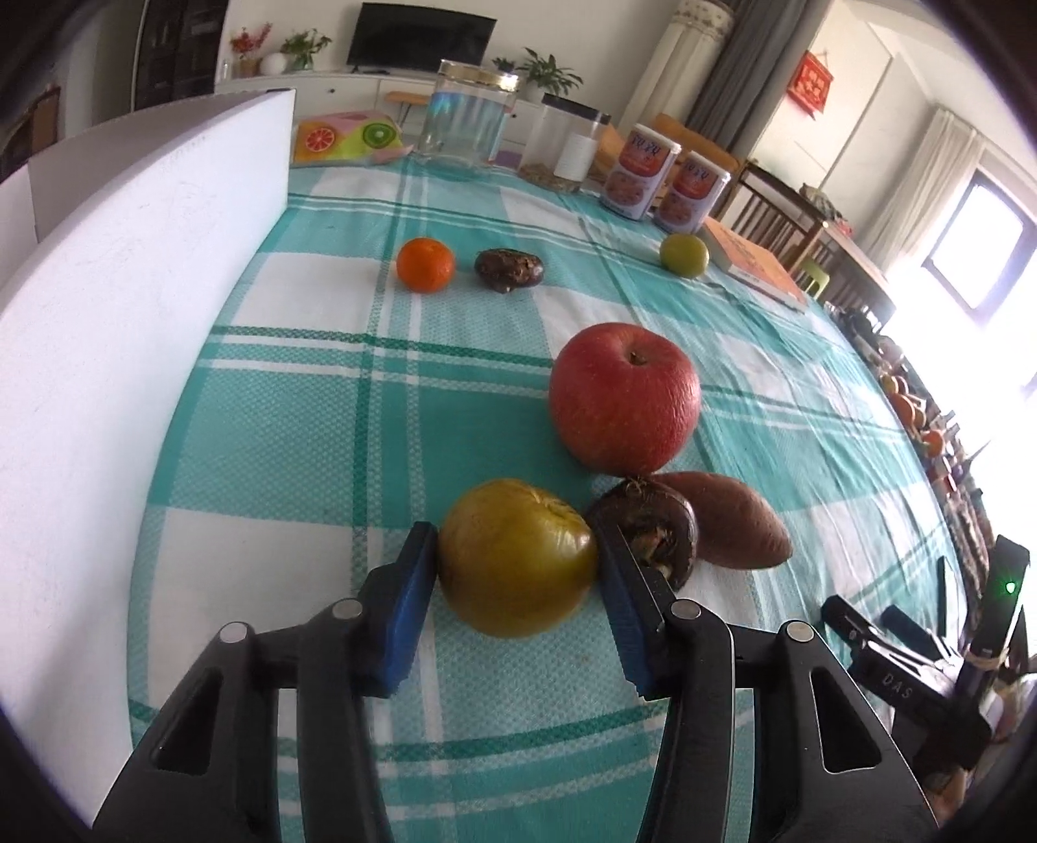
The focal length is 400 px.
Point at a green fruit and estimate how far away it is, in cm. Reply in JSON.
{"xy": [682, 253], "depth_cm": 34.3}
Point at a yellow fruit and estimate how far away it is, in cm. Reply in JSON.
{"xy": [516, 551], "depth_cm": 9.7}
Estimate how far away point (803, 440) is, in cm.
26.9
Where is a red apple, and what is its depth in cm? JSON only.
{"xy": [624, 393], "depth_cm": 14.0}
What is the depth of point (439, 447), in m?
0.162
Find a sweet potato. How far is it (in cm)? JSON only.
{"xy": [743, 534], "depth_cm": 14.6}
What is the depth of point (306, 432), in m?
0.145
